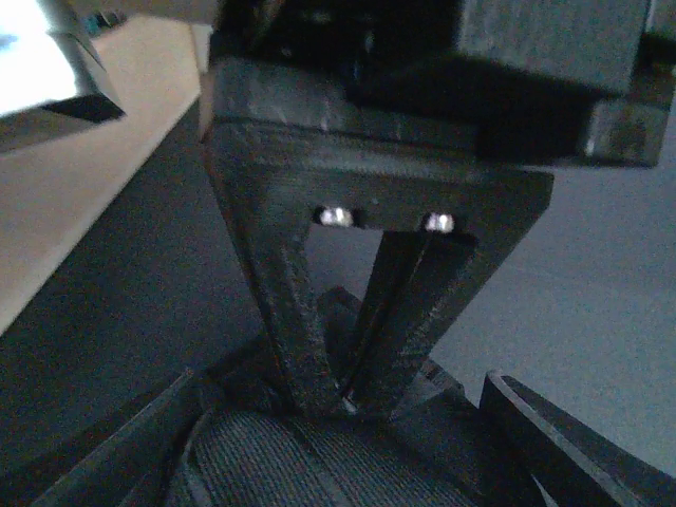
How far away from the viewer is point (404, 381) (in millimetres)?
99

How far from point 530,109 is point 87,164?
0.159 metres

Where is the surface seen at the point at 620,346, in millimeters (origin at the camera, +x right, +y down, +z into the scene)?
(97, 31, 141)

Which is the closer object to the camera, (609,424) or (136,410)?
(136,410)

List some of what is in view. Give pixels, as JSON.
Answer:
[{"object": "dark tie", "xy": [285, 465]}]

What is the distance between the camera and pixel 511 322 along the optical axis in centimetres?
14.5

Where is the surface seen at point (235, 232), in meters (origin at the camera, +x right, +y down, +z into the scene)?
(-0.017, -0.004, 0.067)

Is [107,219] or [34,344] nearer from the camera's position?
[34,344]

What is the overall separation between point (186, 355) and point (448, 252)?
0.086 metres

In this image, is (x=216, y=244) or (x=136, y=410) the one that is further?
(x=216, y=244)

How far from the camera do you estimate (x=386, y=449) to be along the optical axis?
92 mm

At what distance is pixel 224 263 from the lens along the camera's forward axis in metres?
0.155

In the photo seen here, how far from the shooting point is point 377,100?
6.0 cm

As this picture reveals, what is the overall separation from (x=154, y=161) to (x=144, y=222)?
0.045m

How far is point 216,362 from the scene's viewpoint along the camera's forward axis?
0.126m

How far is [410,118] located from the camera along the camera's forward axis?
0.066 m

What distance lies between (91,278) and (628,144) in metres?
0.158

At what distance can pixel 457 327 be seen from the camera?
14.2 centimetres
